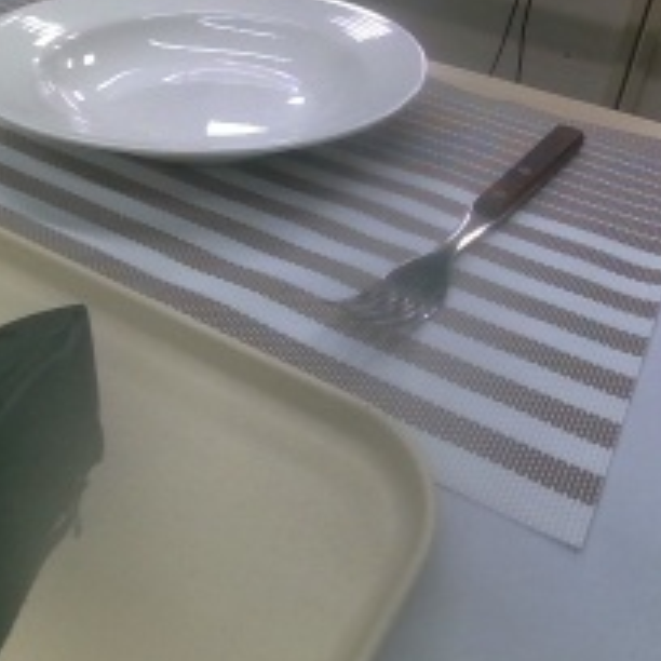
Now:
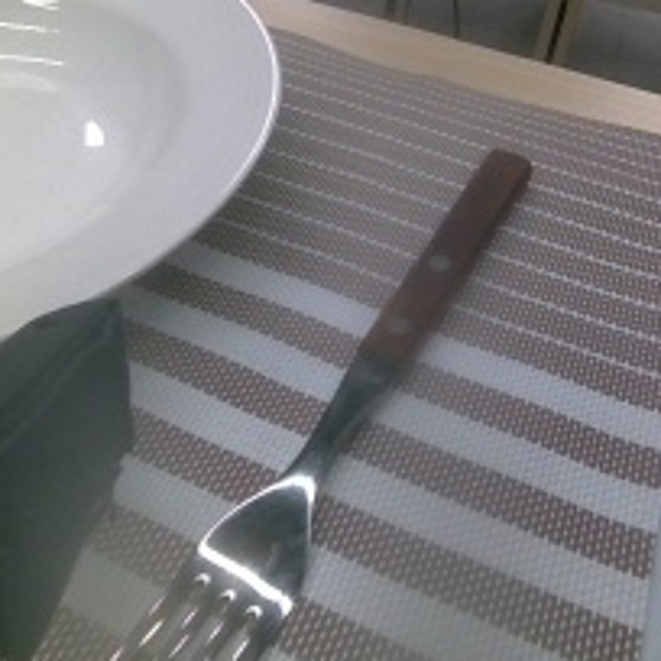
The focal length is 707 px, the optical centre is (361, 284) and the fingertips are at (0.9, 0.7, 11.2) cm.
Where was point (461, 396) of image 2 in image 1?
[537, 237]
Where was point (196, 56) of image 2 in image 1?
[368, 57]
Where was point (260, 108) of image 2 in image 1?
[410, 84]
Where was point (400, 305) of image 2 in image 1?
[501, 185]
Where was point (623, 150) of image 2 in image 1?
[649, 146]
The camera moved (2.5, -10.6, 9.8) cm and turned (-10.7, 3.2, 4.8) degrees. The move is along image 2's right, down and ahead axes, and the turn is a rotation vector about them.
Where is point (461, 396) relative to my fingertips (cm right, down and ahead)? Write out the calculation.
Match in image 1: (537, 237)
Lens distortion: small
Corrected for the turn = (537, 237) rotated by (10.7, -3.2, -4.8) degrees = (490, 89)
Parallax in y = 89 - 396 = -307 px
Pixels from centre = 89 - 284 = -195 px
Depth = (focal length * move down - pixels from centre * move ahead) / parallax = (707 * (-10.6) - (-195) * 9.8) / (-307) = (-7494.2 - (-1911)) / (-307) = -5583.2 / (-307) = 18.2 cm
Right of the camera = (x - centre x) * depth / focal length = (461 - 361) * 18.2 / 707 = 2.6 cm
Down from the camera = (y - centre y) * depth / focal length = (396 - 284) * 18.2 / 707 = 2.9 cm
Offset = (right, down, depth) - fingertips = (2.6, 2.9, 18.2) - (0.9, 0.7, 11.2) = (1.7, 2.2, 7.0) cm
Between the fingers? no
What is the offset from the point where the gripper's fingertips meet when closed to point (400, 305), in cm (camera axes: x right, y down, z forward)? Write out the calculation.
Match in image 1: (501, 185)
Lens distortion: small
Corrected for the turn = (501, 185) rotated by (10.7, -3.2, -4.8) degrees = (451, 36)
Parallax in y = 36 - 305 = -269 px
Pixels from centre = 36 - 284 = -248 px
Depth = (focal length * move down - pixels from centre * move ahead) / parallax = (707 * (-10.6) - (-248) * 9.8) / (-269) = (-7494.2 - (-2430.4)) / (-269) = -5063.8 / (-269) = 18.8 cm
Right of the camera = (x - centre x) * depth / focal length = (400 - 361) * 18.8 / 707 = 1.0 cm
Down from the camera = (y - centre y) * depth / focal length = (305 - 284) * 18.8 / 707 = 0.6 cm
Offset = (right, down, depth) - fingertips = (1.0, 0.6, 18.8) - (0.9, 0.7, 11.2) = (0.1, -0.1, 7.6) cm
Between the fingers? no
